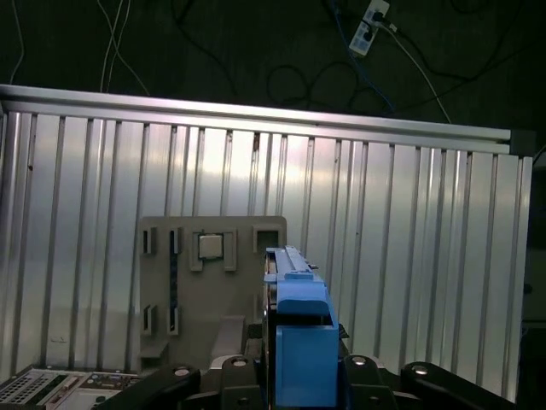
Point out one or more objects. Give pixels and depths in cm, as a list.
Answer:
- slatted table (384, 213): 50.0 cm
- floor (213, 50): 132.4 cm

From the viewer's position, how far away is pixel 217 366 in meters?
0.112

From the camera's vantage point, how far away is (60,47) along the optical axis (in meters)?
1.304

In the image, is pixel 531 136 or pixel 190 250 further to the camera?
pixel 531 136

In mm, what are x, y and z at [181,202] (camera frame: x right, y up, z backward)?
(-129, 10, -489)

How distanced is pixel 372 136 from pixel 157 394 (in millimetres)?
471

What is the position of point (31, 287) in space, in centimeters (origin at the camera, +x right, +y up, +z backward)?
(-34.1, -11.2, -47.8)

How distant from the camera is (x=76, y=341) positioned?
480mm

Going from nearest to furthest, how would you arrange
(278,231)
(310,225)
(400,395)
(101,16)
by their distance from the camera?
(400,395) < (278,231) < (310,225) < (101,16)

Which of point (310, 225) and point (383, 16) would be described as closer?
point (310, 225)

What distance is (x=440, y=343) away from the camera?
0.501m

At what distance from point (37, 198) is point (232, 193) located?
28.0 cm

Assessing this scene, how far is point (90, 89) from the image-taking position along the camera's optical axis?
1.306 metres

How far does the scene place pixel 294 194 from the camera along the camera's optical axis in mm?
495

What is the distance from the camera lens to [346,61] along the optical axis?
1.354 m

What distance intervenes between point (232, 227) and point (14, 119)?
34.9 centimetres

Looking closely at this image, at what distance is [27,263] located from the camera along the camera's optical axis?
1.570 ft

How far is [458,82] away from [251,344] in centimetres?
159.4
